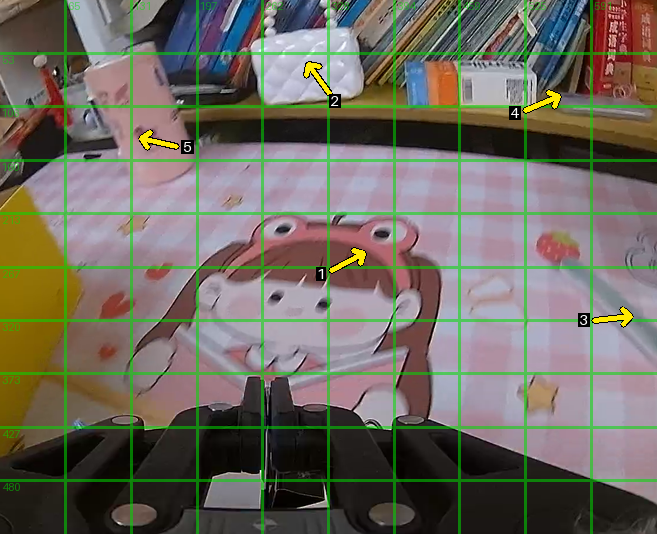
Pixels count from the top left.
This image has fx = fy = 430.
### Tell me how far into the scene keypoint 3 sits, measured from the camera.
25.3 cm

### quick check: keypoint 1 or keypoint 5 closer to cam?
keypoint 1

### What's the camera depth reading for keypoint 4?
41.4 cm

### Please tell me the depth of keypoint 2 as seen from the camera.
46.5 cm

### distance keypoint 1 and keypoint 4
30.3 cm

